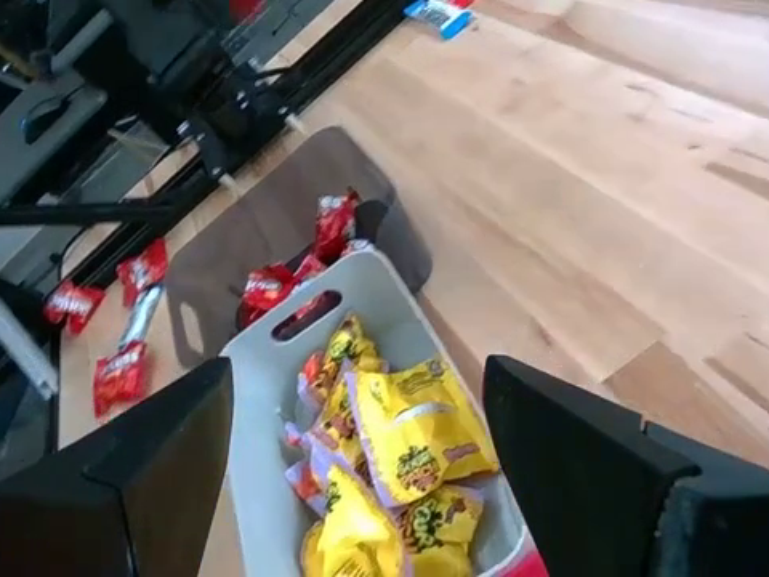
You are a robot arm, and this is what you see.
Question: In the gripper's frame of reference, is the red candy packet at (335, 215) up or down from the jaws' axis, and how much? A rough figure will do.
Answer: Down 0.04 m.

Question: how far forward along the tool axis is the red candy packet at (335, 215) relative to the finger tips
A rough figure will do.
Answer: 0.32 m.

